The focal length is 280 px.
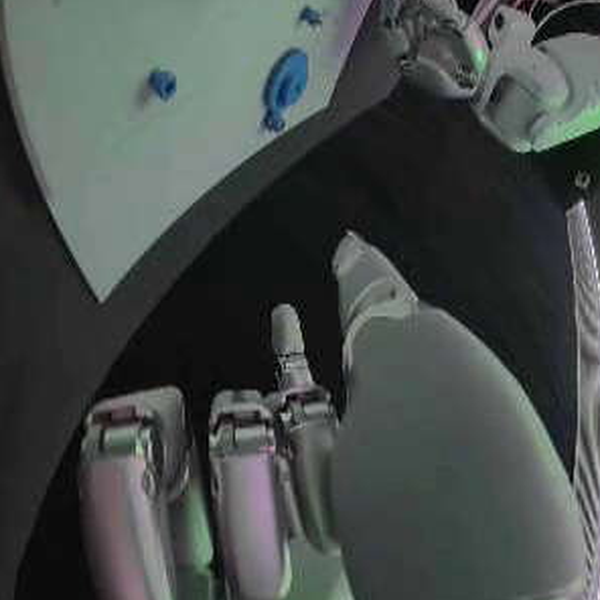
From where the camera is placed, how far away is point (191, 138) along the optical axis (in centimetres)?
22.8

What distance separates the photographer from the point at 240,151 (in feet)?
1.011

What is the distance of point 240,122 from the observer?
0.900ft

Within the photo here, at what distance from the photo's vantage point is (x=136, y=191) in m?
0.204

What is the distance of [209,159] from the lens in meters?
0.271

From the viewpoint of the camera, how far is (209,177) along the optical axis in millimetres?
289

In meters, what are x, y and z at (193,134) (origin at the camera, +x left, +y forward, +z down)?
(0.096, 0.227, -0.117)

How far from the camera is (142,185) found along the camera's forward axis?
207 millimetres

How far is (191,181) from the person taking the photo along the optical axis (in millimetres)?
265

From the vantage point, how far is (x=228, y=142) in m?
0.280
